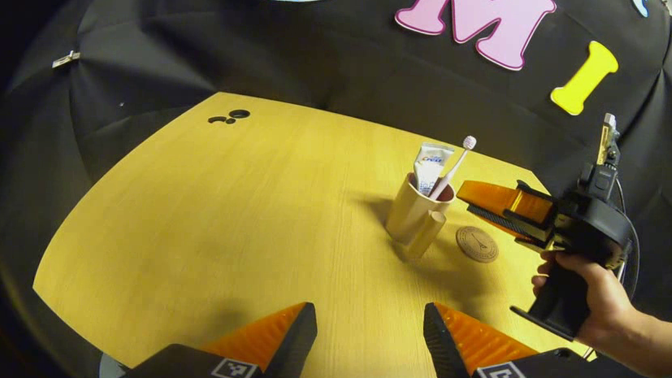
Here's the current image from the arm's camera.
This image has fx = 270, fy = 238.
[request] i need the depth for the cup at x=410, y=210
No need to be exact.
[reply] Approximately 34 cm.
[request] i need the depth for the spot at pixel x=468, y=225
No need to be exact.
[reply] Approximately 44 cm.
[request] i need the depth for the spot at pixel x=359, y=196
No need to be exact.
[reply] Approximately 44 cm.
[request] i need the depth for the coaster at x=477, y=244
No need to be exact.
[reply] Approximately 40 cm.
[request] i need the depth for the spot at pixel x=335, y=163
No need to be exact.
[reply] Approximately 51 cm.
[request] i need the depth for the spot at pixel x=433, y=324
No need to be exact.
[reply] Approximately 11 cm.
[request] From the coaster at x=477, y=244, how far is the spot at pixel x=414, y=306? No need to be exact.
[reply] Approximately 20 cm.
